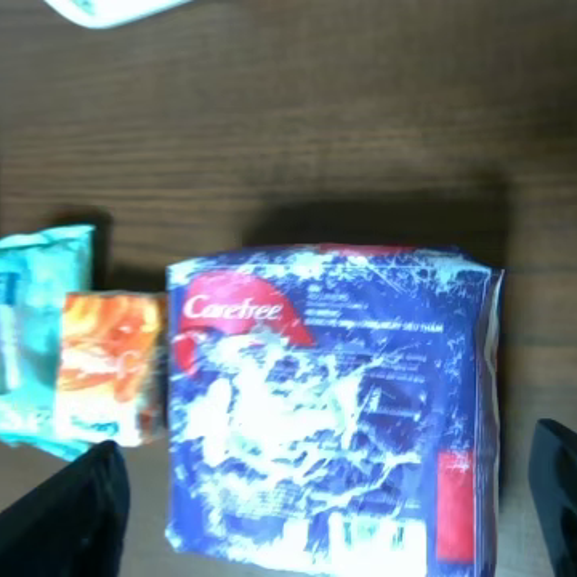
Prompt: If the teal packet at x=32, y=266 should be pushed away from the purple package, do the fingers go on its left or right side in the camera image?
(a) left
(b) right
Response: b

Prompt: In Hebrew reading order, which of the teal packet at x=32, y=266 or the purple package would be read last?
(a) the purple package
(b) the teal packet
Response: b

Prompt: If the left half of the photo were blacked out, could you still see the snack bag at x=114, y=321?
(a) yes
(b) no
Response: b

